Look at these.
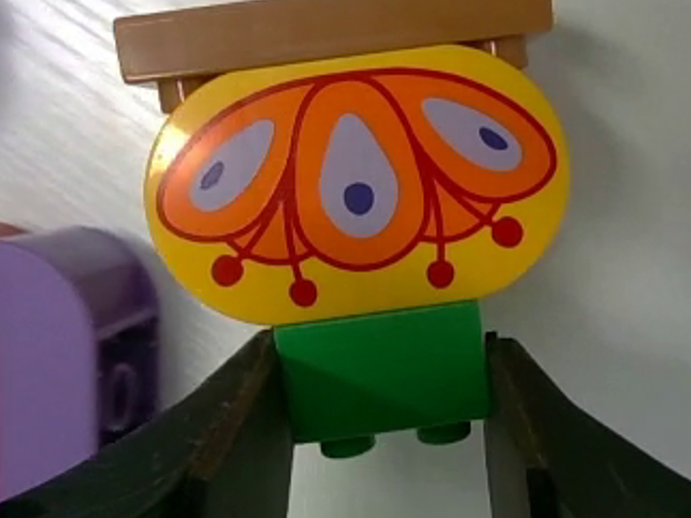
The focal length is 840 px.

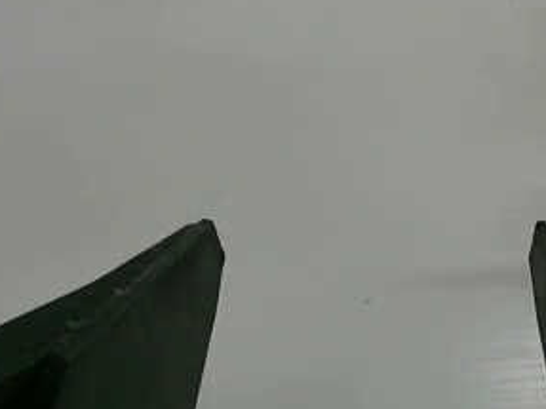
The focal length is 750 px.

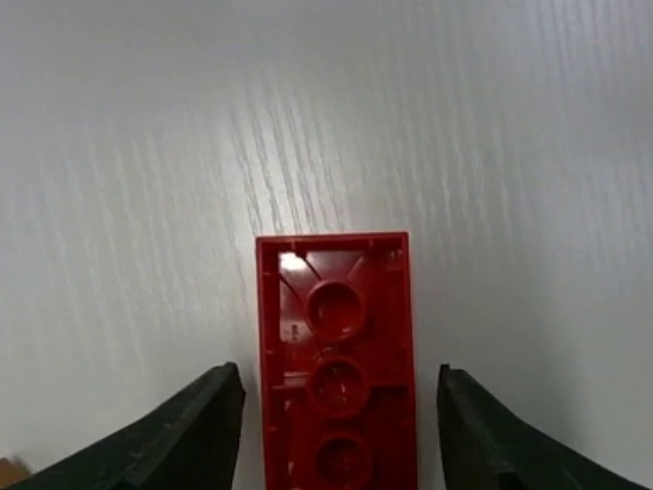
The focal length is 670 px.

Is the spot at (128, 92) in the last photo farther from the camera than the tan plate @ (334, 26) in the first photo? yes
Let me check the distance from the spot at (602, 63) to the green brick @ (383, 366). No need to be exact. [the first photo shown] 8 cm
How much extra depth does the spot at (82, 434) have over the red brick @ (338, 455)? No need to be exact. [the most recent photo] 2 cm
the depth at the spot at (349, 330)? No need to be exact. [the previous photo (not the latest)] 40 cm
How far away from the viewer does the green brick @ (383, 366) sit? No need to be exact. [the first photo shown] 13 cm
